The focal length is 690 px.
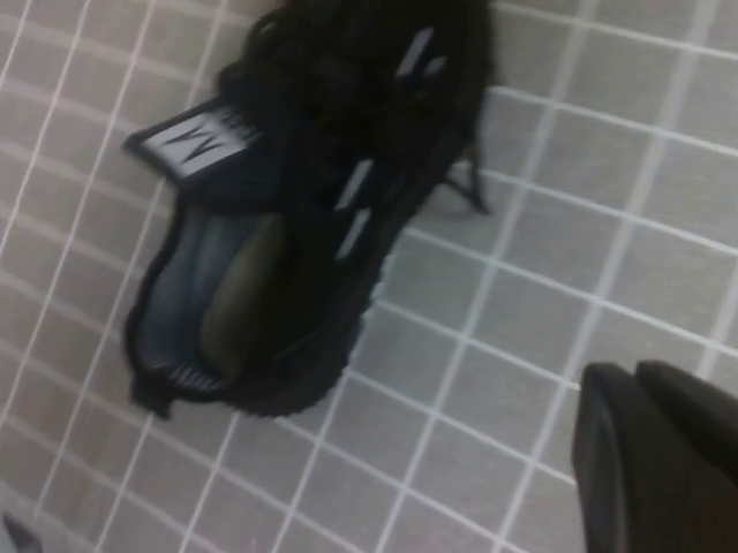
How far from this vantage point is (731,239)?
0.960 ft

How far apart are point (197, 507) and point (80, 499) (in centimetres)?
8.0

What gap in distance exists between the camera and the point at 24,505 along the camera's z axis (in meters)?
0.42

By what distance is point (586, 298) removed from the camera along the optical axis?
31.1 centimetres

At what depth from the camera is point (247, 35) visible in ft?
1.27

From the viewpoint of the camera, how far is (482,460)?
0.32 m

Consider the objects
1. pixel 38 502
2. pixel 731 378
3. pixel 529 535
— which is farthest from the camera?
pixel 38 502

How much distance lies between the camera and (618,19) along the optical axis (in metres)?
0.32

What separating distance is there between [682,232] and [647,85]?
0.221 feet

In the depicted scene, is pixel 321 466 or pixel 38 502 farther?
pixel 38 502

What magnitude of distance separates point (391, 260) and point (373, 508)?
121mm

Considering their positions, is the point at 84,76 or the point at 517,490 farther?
the point at 84,76

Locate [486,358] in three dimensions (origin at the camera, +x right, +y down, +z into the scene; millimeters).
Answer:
(59, 35, 324)

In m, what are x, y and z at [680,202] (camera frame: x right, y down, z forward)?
(0.138, -0.035, 0.301)

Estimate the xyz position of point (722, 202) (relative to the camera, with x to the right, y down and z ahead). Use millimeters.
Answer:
(153, -35, 295)

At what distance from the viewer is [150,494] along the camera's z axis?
385mm

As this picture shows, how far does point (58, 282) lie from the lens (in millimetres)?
422

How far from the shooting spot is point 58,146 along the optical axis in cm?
43.2

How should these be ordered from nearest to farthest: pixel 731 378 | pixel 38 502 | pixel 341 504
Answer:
pixel 731 378 < pixel 341 504 < pixel 38 502

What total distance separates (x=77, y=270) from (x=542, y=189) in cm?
27.2

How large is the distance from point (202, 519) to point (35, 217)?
21.3 centimetres

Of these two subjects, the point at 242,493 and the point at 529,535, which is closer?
the point at 529,535

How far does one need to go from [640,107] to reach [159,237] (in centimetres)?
25.9
